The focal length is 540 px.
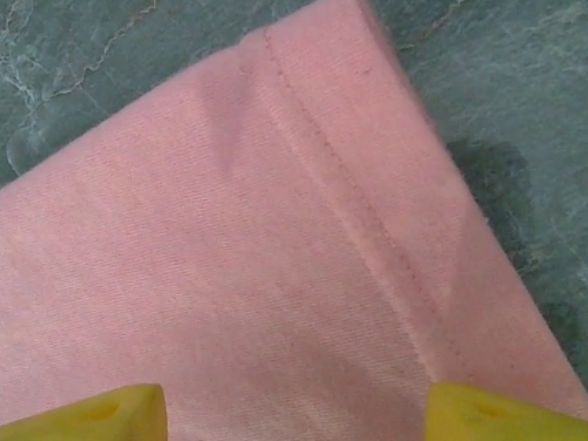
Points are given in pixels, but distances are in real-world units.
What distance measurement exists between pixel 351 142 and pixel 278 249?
0.086 ft

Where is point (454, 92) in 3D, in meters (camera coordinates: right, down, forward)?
(0.031, -0.025, 0.104)

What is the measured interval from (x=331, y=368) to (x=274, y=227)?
0.101ft

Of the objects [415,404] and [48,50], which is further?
[48,50]

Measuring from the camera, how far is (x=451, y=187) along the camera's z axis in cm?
9.4

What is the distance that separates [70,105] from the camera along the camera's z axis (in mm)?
127

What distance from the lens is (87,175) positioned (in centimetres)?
11.1

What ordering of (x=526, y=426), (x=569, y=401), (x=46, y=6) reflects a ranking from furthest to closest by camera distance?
1. (x=46, y=6)
2. (x=569, y=401)
3. (x=526, y=426)

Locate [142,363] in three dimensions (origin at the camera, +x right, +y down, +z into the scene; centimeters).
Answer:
(-3.3, 3.1, 11.6)

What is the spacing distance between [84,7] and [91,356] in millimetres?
81

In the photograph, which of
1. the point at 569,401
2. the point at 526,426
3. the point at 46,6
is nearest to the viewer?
the point at 526,426

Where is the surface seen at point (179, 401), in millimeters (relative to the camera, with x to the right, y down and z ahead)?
(-24, 38, 114)

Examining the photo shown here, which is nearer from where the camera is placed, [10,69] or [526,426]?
[526,426]

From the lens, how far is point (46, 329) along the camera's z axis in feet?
0.393

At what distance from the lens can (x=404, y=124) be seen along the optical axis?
0.295 feet

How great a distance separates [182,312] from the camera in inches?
4.40

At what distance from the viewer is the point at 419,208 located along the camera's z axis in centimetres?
9.7

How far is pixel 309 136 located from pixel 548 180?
46mm

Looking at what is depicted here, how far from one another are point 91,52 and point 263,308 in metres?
0.073

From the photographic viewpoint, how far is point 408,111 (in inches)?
3.50

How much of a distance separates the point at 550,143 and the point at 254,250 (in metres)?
0.060

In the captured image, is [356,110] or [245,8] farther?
[245,8]

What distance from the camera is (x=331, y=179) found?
0.099 metres
